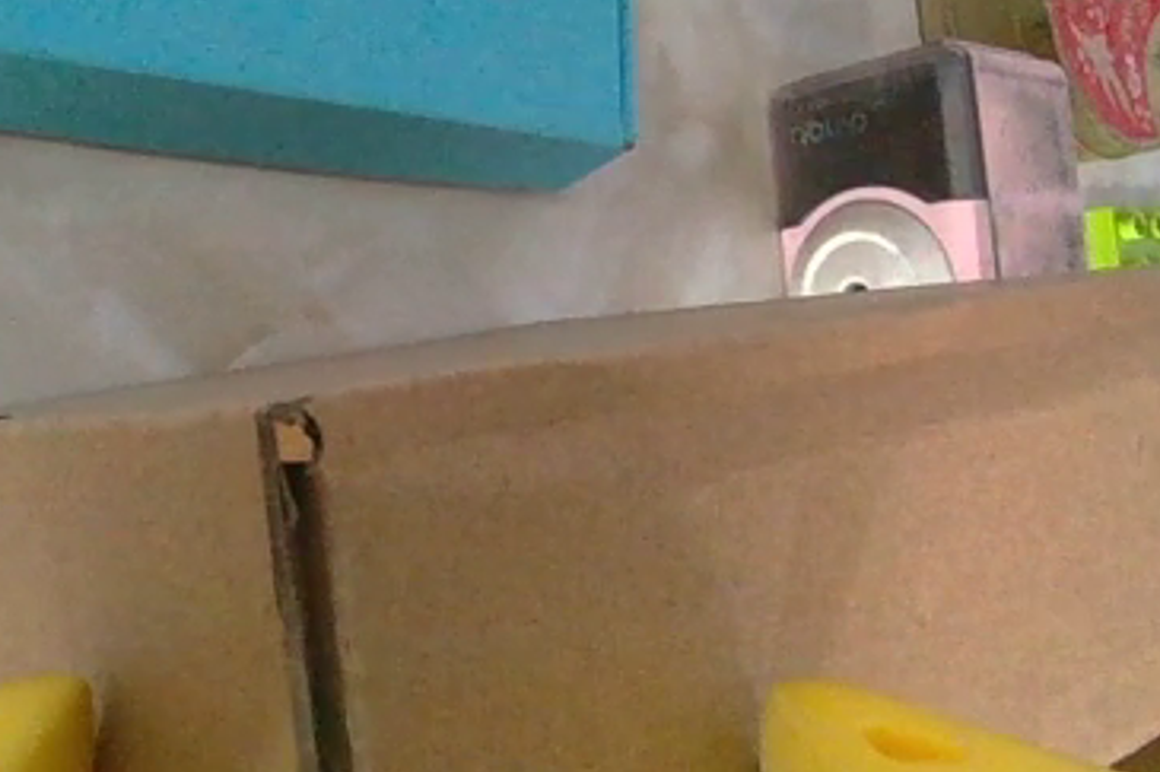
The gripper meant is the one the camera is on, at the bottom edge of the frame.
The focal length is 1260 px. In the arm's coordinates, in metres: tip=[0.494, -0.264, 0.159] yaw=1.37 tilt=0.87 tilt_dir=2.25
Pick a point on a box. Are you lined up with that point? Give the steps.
Box: pixel (430, 624)
Spot straight below the gripper: (425, 743)
Error right in the image ≈ -0.011 m
Error up in the image ≈ 0.011 m
Image right, in the arm's axes = (cos(yaw), sin(yaw)) = (cos(1.37), sin(1.37)) = (0.199, 0.980)
Image up, in the arm's axes = (-sin(yaw), cos(yaw)) = (-0.980, 0.199)
Move = error right × image right + error up × image up = -0.011 × (0.199, 0.980) + 0.011 × (-0.980, 0.199) = (-0.013, -0.009) m
New position = tip + move = (0.494, -0.264) + (-0.013, -0.009) = (0.481, -0.273) m
Distance to move = √((-0.013)² + (-0.009)²) = 0.016 m
Lined up (within 0.02 m)? 0.016 < 0.02, so yes
